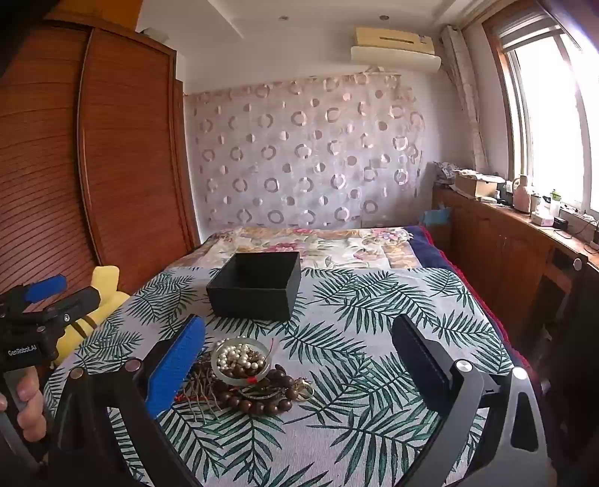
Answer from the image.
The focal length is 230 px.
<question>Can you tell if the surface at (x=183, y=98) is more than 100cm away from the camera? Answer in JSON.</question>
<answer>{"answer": true}</answer>
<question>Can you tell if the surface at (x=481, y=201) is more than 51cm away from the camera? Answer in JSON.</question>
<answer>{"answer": true}</answer>
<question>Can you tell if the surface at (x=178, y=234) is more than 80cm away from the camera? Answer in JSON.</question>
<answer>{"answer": true}</answer>
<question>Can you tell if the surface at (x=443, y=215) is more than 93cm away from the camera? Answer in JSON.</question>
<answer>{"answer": true}</answer>
